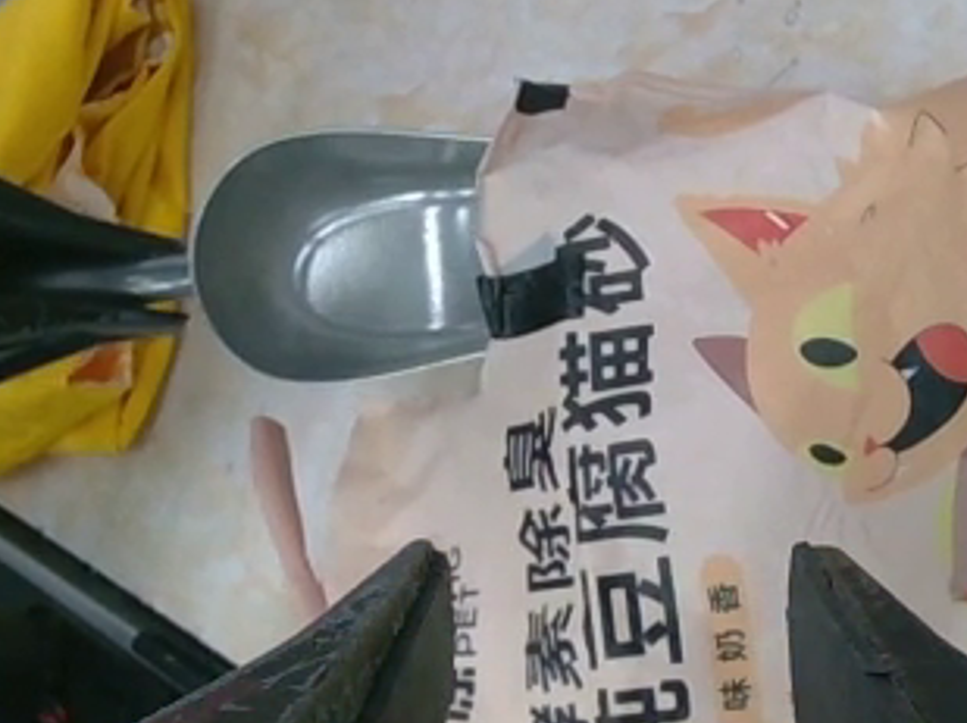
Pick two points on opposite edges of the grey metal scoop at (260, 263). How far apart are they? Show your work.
Physical span ≈ 6.9 cm
Edge pixels: (258, 150), (262, 369)
Span in pixels = √((262 − 258)² + (369 − 150)²) = 219 px
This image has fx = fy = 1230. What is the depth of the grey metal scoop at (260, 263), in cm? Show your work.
Depth = focal length × physical span / span in pixels = 1230 × 6.9 / 219 = 38.8 cm
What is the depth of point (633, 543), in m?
0.314
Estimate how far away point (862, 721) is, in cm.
10.2
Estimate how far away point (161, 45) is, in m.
0.606
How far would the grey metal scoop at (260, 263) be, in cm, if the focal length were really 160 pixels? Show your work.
Depth = focal length × physical span / span in pixels = 160 × 6.9 / 219 = 5.0 cm
